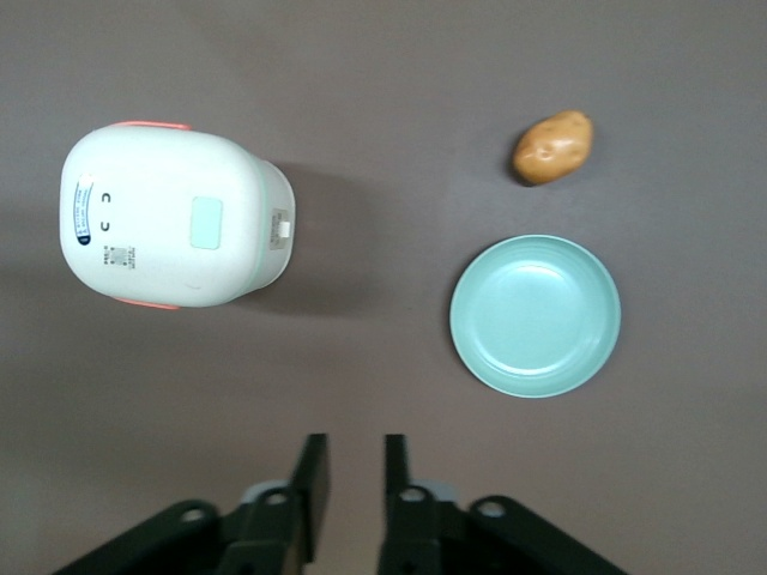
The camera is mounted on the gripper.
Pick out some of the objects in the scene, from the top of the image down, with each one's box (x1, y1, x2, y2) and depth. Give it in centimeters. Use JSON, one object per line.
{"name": "brown potato", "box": [513, 110, 593, 184], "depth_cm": 49.8}
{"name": "turquoise plate", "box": [449, 235, 621, 398], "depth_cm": 56.4}

